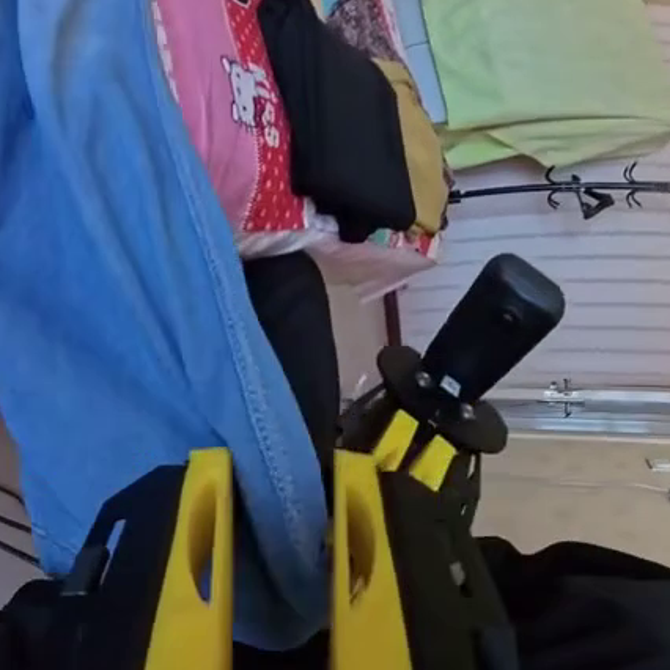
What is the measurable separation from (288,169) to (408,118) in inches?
18.17

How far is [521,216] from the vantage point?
2.47 m

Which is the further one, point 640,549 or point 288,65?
point 640,549

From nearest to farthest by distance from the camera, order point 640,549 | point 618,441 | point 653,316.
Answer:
point 640,549, point 618,441, point 653,316

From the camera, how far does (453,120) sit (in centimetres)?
214.3

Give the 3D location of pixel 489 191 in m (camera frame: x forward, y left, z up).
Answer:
(2.384, -0.845, 0.819)

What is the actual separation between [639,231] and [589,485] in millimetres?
1728

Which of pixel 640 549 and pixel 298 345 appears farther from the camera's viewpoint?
pixel 640 549

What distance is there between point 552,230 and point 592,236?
0.23 metres

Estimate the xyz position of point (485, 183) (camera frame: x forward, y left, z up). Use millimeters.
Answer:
(2462, -847, 891)

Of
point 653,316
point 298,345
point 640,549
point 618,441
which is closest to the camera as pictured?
point 298,345

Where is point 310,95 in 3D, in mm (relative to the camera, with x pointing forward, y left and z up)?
(552, 25, 315)

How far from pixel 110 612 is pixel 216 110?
456mm

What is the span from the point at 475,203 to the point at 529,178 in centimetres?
34.3

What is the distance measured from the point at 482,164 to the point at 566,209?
54.0 centimetres

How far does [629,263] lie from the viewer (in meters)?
2.28

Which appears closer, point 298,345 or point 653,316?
point 298,345

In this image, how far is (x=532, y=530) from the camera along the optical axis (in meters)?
1.03

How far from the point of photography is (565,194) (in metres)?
2.30

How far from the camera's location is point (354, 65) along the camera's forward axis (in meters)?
0.65

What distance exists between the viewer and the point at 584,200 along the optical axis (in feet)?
7.33

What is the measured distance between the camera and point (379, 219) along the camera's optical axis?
0.69 m

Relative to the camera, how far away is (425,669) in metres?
0.06
